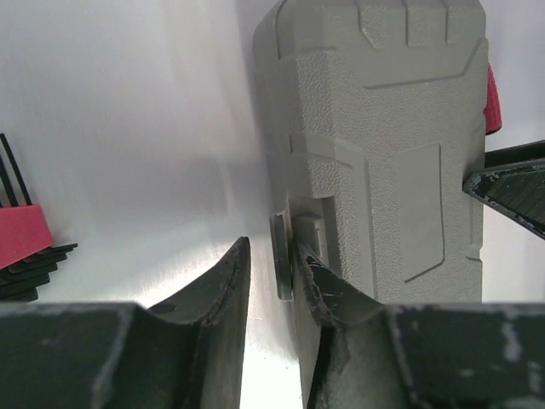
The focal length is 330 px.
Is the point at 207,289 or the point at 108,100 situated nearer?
the point at 207,289

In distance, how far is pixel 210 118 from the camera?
149 millimetres

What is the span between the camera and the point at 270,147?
161mm

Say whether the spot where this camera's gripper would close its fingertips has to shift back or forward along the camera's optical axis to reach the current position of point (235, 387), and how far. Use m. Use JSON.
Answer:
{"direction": "back", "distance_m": 0.075}

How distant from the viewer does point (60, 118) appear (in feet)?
0.399

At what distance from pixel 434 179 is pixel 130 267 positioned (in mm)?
154

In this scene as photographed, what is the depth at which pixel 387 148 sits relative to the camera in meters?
0.155

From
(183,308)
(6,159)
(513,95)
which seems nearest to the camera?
(183,308)

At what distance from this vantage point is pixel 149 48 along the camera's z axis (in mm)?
132

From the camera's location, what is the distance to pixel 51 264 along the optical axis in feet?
0.414

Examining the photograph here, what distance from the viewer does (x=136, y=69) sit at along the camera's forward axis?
13.1 cm

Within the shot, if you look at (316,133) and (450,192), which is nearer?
(316,133)

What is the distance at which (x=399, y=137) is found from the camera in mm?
158

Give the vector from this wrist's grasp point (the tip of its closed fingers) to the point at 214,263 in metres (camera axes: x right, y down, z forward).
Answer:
(-0.027, 0.010, 0.012)

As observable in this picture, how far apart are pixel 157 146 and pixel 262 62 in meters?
0.060

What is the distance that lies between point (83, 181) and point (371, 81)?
127 millimetres

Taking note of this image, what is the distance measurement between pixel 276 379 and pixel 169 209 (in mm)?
121

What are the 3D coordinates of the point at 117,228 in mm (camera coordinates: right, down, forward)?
(-66, 10, 138)

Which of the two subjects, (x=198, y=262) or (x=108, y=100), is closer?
(x=108, y=100)

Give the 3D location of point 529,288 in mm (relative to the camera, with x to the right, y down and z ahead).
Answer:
(262, 86, 338)

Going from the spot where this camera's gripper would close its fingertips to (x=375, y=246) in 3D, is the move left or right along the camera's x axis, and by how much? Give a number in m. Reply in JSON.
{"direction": "right", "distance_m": 0.050}

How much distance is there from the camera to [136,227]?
0.142 metres

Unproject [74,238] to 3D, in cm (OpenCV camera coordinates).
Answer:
(-8.0, 1.3, 13.1)

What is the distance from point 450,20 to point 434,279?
0.133m

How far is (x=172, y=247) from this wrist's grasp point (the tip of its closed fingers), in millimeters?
44

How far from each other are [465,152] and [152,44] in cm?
16.7

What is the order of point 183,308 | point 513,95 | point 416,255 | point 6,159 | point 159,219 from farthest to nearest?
1. point 513,95
2. point 416,255
3. point 159,219
4. point 6,159
5. point 183,308
